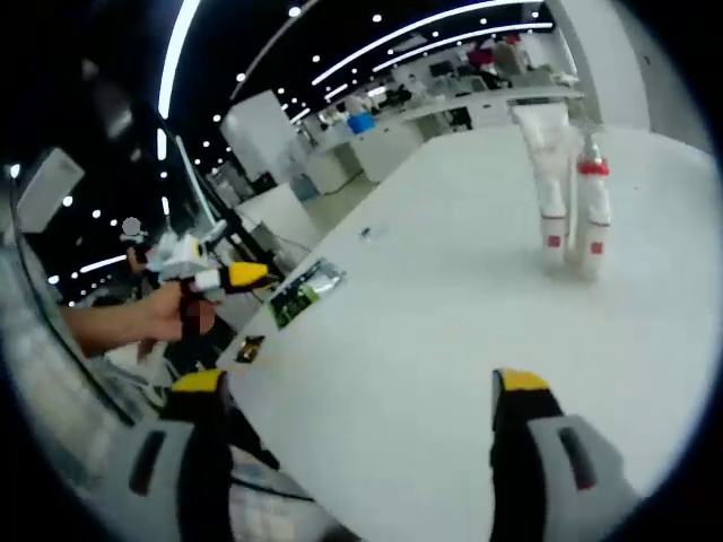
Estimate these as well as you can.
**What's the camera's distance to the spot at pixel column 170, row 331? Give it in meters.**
0.251 meters.

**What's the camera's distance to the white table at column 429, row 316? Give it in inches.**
10.4 inches.

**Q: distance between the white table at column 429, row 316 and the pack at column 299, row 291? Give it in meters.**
0.265 meters.

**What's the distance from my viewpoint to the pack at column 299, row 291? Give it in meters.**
0.441 meters.

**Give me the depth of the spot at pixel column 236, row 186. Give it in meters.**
4.653 meters.

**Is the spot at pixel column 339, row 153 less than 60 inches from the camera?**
Nope.

